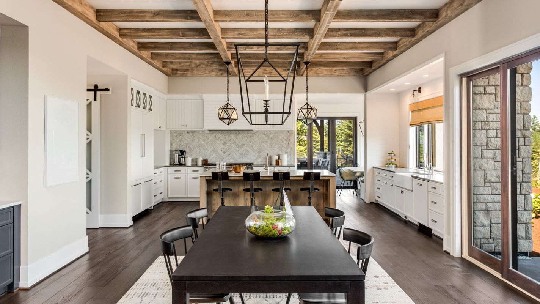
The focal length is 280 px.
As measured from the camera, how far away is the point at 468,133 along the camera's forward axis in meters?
3.46

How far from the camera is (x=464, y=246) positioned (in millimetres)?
3531

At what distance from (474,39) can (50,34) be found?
4783 mm

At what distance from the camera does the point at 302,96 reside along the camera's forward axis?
723cm

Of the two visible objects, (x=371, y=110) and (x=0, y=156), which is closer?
(x=0, y=156)

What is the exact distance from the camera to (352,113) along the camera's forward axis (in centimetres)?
884

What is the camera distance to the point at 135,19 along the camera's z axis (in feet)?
12.2

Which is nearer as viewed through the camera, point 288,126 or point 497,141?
point 497,141

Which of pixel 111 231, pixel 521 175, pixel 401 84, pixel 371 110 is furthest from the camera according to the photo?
pixel 371 110

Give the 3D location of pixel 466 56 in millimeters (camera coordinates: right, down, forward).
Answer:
(2348, -1141, 3355)

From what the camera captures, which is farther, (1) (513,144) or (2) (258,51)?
(2) (258,51)

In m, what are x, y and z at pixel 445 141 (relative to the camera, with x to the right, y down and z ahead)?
(2.34, -0.14, 3.76)

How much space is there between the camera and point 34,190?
2.87m

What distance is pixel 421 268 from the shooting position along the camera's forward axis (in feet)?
10.6

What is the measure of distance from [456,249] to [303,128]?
5.95 metres

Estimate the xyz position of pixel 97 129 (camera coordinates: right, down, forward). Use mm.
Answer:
(-2895, -376, 4719)

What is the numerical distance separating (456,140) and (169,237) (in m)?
3.50

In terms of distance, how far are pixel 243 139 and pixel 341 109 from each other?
11.1 feet

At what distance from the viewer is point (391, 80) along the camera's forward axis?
549 cm

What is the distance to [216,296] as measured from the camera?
1875 millimetres

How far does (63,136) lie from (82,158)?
1.48 feet

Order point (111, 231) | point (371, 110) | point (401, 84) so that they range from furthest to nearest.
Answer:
1. point (371, 110)
2. point (401, 84)
3. point (111, 231)

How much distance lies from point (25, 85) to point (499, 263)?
521 centimetres
